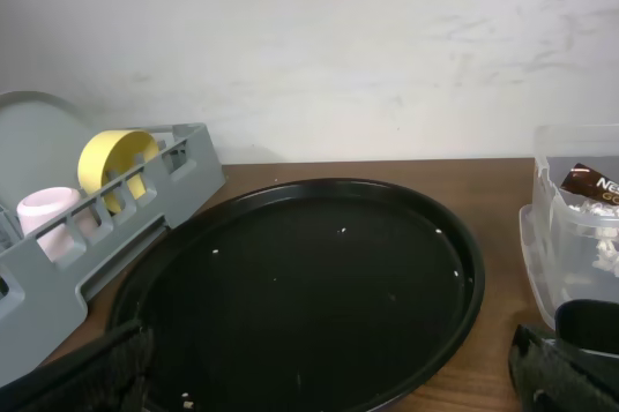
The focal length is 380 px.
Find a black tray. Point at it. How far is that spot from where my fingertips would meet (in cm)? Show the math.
Where the fingertips would meet: at (328, 341), depth: about 9.5 cm
Black tray: at (305, 296), depth: about 35.9 cm
Ahead = object depth - fingertip depth = 35.9 - 9.5 = 26.4 cm
Right of the fingertips: about -2.3 cm
Down from the fingertips: about 5.4 cm
Distance = sqrt(ahead^2 + right^2 + down^2) = sqrt(26.4^2 + (-2.3)^2 + 5.4^2) = 27.0 cm
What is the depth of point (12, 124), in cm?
47.3
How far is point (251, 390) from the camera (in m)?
0.279
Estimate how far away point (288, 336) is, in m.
0.319
